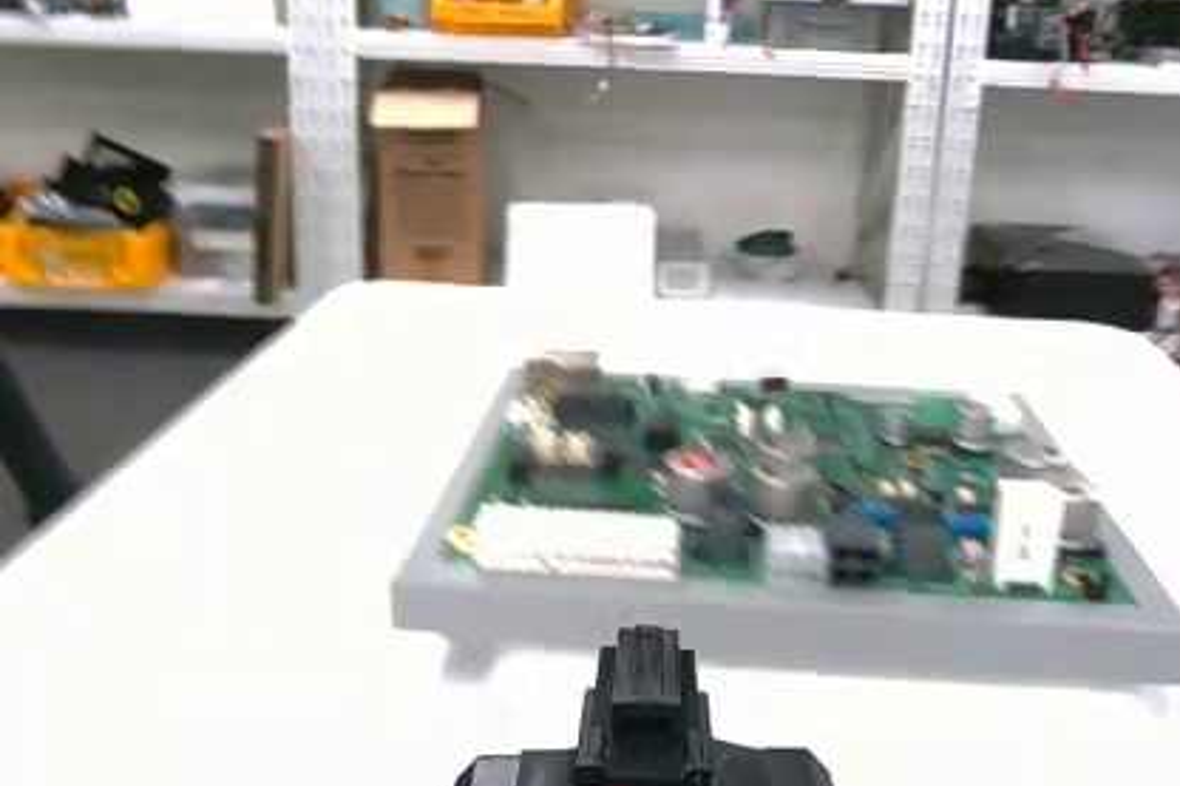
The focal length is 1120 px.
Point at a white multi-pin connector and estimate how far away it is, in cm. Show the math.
Pixel: (497, 534)
Opposite edges: (474, 536), (678, 545)
Size in pixels = √((678 - 474)² + (545 - 536)²) = 204 px
Physical size ≈ 5.5 cm
Distance from the camera = focal length × physical size / size in pixels = 1120 × 5.5 / 204 = 30.2 cm
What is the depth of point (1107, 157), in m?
2.93
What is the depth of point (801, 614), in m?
0.28
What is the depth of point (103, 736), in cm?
44.2
